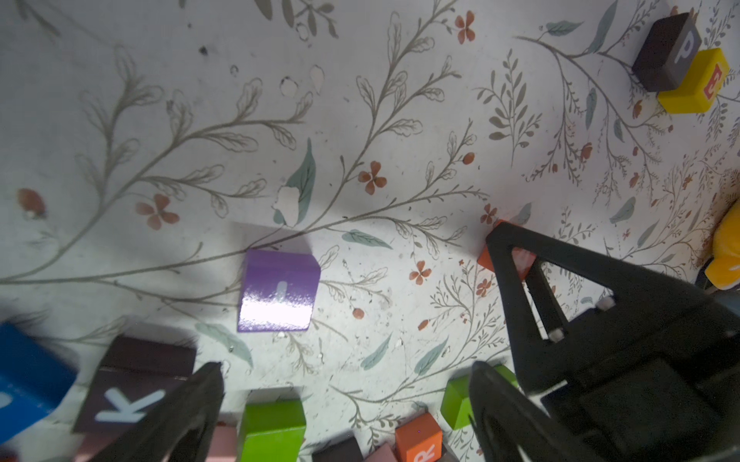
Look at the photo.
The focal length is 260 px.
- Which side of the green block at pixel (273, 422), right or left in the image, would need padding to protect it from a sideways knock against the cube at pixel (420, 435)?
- Right.
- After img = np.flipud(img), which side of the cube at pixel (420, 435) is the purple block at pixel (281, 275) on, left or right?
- Left.
